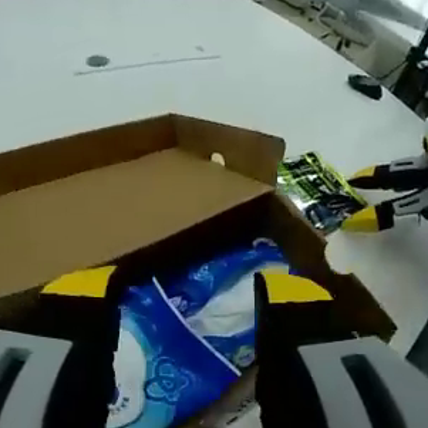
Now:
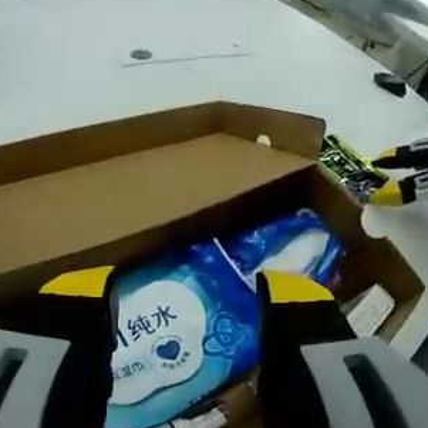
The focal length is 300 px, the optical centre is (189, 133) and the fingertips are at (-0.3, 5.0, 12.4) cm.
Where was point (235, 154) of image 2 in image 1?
[188, 174]
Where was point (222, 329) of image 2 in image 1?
[164, 374]
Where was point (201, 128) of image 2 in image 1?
[152, 144]
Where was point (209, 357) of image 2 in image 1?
[152, 402]
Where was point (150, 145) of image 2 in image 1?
[96, 165]
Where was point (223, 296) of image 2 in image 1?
[164, 340]
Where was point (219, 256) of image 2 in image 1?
[159, 298]
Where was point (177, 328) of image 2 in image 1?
[116, 372]
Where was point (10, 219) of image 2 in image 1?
out of view
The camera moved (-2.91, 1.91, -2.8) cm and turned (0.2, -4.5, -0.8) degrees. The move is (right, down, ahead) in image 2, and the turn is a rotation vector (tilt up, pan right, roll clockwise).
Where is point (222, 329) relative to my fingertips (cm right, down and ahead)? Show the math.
Match in image 1: (164, 374)
Lens distortion: too large to triangulate
Depth ≈ 17.3 cm
Right of the camera ≈ 2.3 cm
Down from the camera ≈ 13.4 cm
Offset = (right, down, depth) − fingertips = (2.3, 13.4, 17.3) − (-0.3, 5.0, 12.4) = (2.6, 8.4, 4.9) cm
Is that point where the fingertips would close? no
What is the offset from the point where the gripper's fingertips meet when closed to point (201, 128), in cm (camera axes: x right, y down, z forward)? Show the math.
Match in image 1: (152, 144)
Lens distortion: small
Corrected for the turn = (152, 144) rotated by (-0.2, 4.5, 0.8) degrees = (176, 145)
Shift in x = 176 − 201 = -25 px
Pixels from centre = 176 − 189 = -13 px
Depth = (focal length × move right − pixels from centre × move ahead) / shift = (300 × (-2.91) − (-13) × (-2.8)) / (-25) = (-873 − 36.4) / (-25) = -909.4 / (-25) = 36.4 cm
Right of the camera = (x − centre x) × depth / focal length = (201 − 189) × 36.4 / 300 = 1.5 cm
Down from the camera = (y − centre y) × depth / focal length = (128 − 133) × 36.4 / 300 = -0.6 cm
Offset = (right, down, depth) − fingertips = (1.5, -0.6, 36.4) − (-0.3, 5.0, 12.4) = (1.8, -5.6, 24.0) cm
Is that point where the fingertips would close? no
